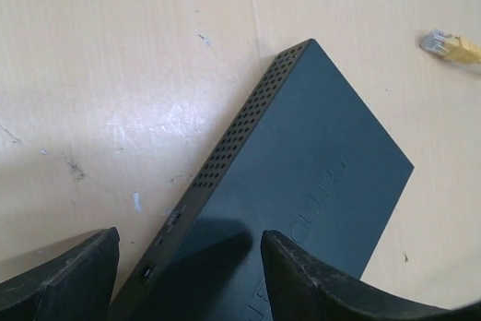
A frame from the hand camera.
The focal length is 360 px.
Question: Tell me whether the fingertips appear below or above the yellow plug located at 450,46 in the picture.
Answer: Below.

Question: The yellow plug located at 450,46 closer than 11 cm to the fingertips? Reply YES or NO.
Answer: NO.

